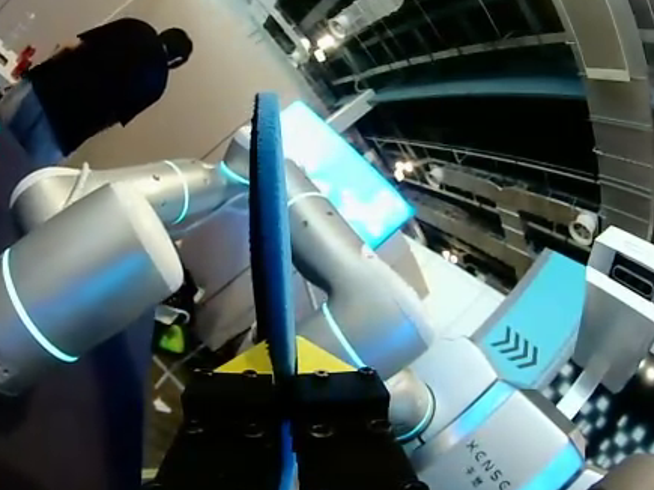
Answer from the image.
Give me the range from the camera to point (60, 373). Answer in mm. Roughly is fine. Answer: I'd say 389 millimeters.
Ranking point (336, 301) and point (63, 35) by distance from the camera, which comes out farther? Answer: Point (63, 35), it's more distant.
Point (429, 459) vs point (148, 232): is the first one farther from the camera? Answer: yes
